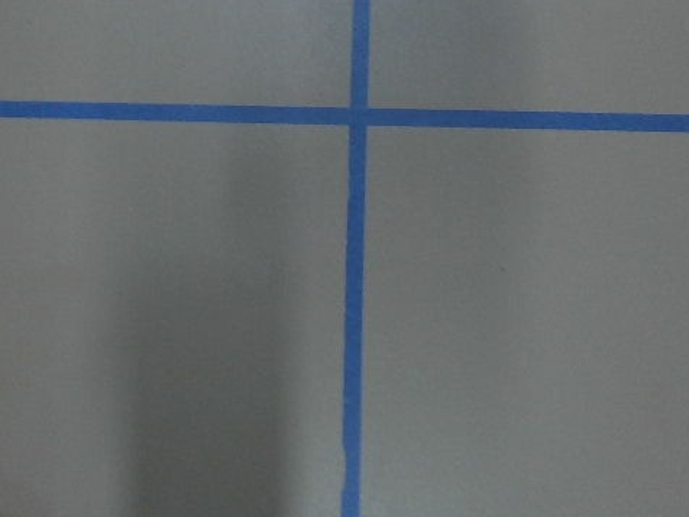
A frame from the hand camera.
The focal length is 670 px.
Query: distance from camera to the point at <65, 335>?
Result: 378 mm
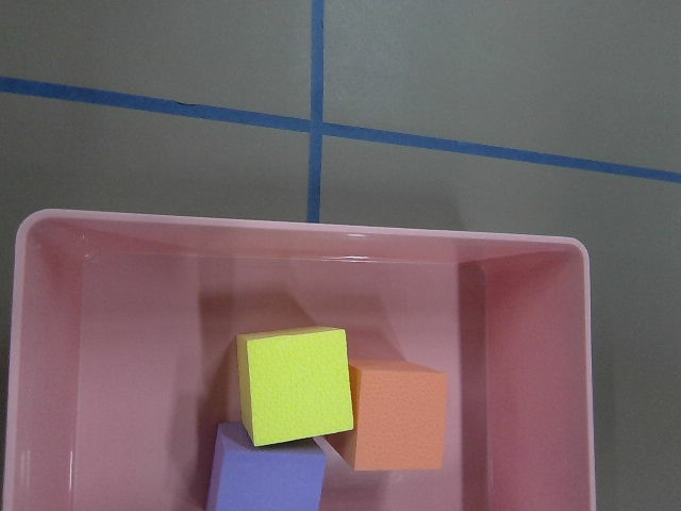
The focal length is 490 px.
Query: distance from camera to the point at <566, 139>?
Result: 454 mm
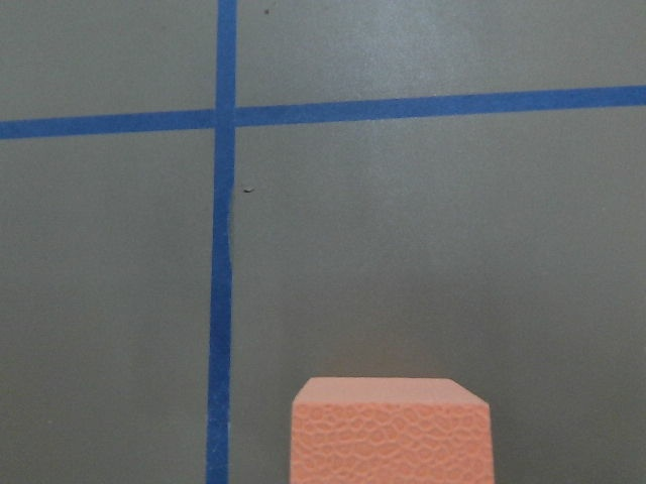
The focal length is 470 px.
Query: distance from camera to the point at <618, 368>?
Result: 201 mm
